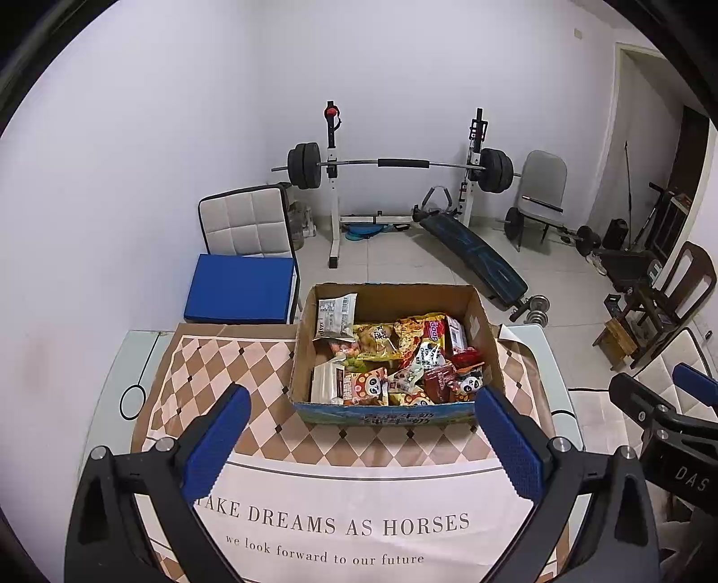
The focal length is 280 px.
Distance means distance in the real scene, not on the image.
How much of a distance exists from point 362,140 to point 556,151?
5.379 ft

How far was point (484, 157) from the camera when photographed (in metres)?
1.512

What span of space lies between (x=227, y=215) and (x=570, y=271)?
248.3cm

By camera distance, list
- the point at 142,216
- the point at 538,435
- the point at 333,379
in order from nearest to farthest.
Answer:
the point at 538,435
the point at 333,379
the point at 142,216

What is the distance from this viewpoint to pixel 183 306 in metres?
0.907

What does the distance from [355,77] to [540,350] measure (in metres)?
1.886

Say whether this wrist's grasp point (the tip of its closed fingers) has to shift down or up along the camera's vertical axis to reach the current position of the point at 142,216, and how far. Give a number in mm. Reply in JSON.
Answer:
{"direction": "up", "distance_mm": 316}

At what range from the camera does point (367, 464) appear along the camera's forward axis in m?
0.401

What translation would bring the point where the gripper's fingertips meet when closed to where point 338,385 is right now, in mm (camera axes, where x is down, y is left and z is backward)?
(103, 40, -324)

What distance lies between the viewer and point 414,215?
6.597ft

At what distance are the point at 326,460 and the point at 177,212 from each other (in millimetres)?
976

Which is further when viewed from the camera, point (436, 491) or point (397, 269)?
point (397, 269)

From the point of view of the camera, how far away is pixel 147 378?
1.649ft

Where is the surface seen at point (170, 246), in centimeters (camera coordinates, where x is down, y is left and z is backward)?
(-21.4, 69.6, -80.5)

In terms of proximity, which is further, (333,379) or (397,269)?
(397,269)

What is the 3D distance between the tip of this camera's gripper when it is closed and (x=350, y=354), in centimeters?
38.1

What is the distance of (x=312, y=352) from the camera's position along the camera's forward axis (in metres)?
0.520

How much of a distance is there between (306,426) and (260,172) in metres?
1.705

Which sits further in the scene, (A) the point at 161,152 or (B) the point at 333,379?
(A) the point at 161,152

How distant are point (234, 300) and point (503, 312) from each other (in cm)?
150.0

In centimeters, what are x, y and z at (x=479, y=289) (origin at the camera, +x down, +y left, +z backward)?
(-10.6, -78.5, -171.2)

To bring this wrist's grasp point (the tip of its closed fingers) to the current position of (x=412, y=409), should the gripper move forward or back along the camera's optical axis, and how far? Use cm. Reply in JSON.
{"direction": "forward", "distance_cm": 24.1}

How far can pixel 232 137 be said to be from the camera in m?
1.141

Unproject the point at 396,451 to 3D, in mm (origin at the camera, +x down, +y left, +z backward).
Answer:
(246, -57, -415)

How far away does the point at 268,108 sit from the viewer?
1.487 metres

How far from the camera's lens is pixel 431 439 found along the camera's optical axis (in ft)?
1.396

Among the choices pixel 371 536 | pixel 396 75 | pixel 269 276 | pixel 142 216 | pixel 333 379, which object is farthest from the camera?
pixel 396 75
